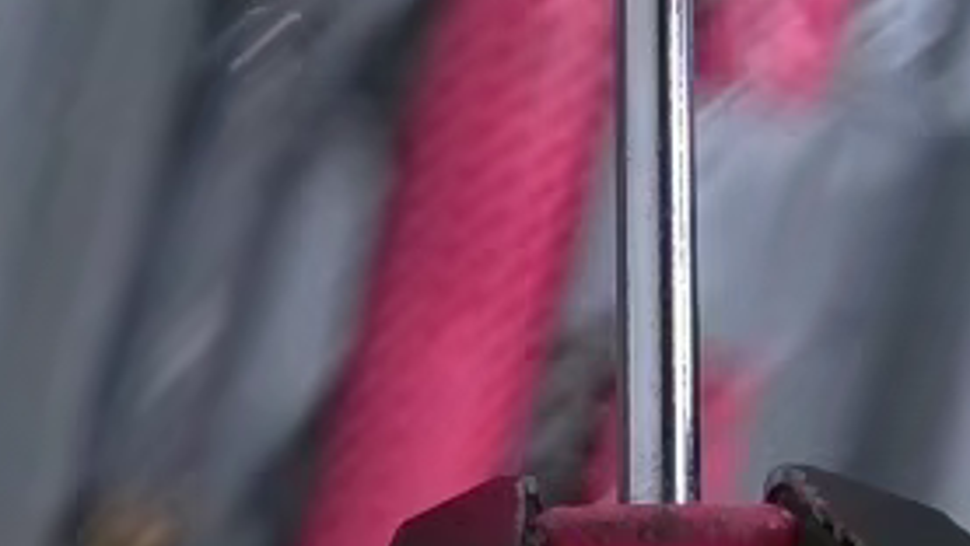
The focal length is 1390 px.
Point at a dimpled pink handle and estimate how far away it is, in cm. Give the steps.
Position in the image: (506, 120)
Edges: (374, 265), (558, 311)
Size in pixels = sqrt((558 - 374)**2 + (311 - 265)**2) = 190 px
Actual size ~ 2.3 cm
Distance from the camera = focal length * actual size / size in pixels = 1390 * 2.3 / 190 = 16.8 cm
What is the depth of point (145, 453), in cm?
15.7
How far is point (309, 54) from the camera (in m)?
0.16
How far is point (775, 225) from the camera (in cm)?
17.8
